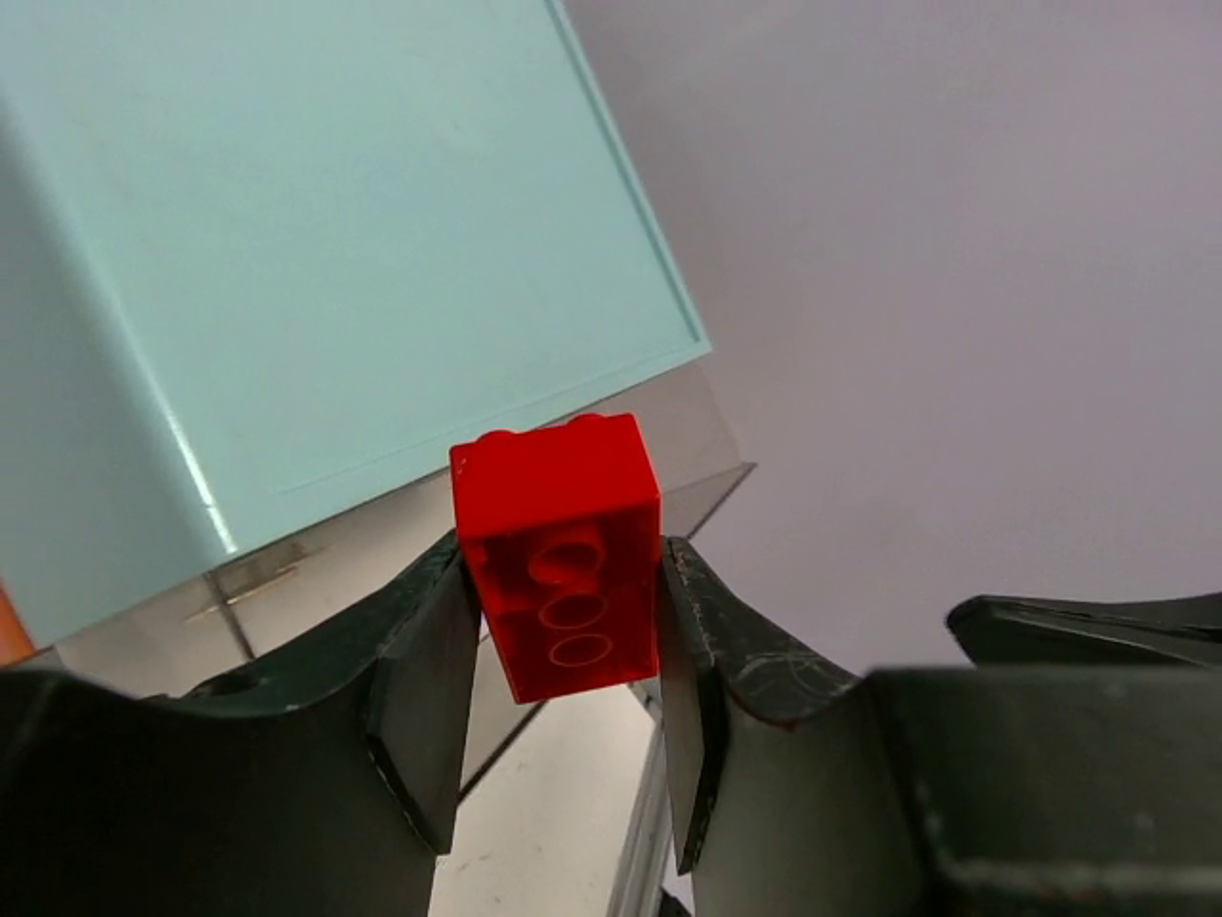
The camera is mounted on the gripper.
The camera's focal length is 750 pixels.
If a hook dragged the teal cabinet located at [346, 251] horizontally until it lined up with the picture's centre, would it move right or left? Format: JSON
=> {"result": "right"}
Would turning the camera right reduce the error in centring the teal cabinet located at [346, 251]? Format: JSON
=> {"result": "no"}
